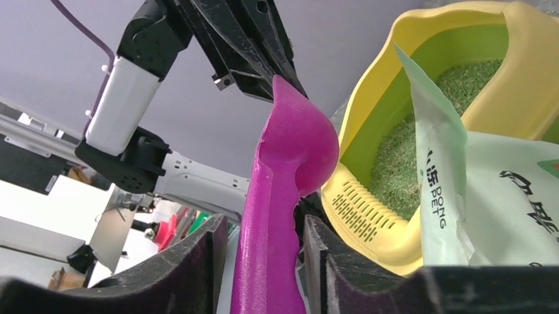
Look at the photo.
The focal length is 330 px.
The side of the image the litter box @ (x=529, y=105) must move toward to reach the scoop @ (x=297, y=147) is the left.
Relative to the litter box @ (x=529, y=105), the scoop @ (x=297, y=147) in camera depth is closer.
